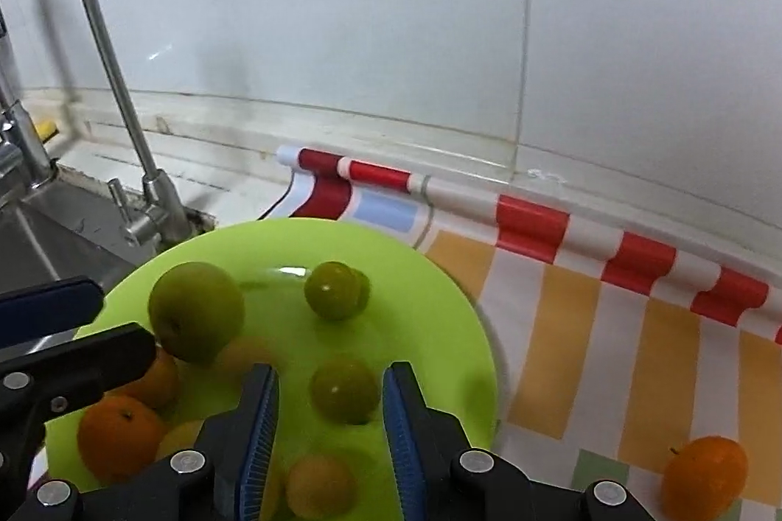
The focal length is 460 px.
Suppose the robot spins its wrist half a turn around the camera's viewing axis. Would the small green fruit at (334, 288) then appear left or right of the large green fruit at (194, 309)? left
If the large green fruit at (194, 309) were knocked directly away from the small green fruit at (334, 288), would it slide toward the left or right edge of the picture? left
